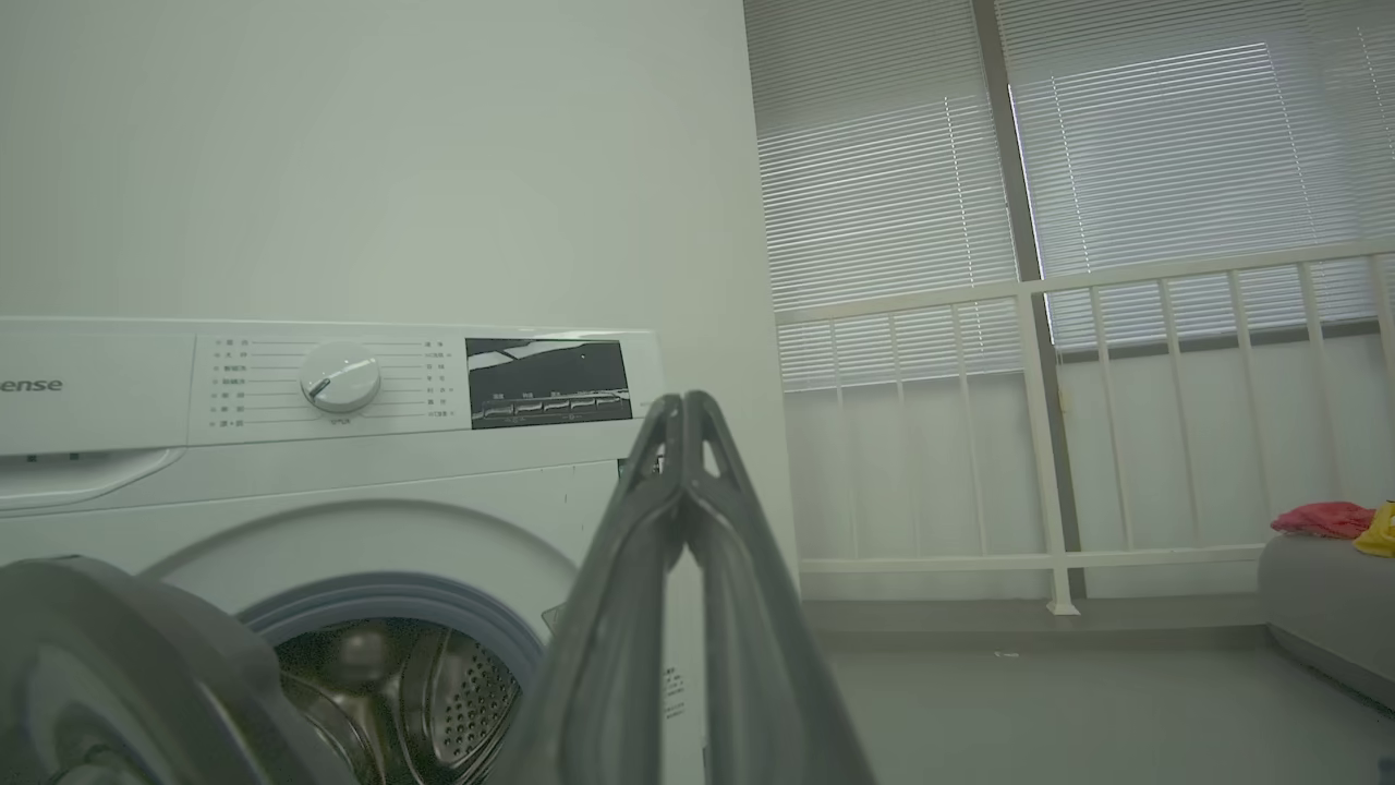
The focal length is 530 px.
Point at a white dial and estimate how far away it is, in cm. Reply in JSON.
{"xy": [336, 369], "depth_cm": 41.3}
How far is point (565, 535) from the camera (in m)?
0.485
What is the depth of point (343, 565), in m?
0.411
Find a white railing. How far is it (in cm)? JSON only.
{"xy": [1053, 559], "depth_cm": 177.0}
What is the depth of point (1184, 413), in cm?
165.0
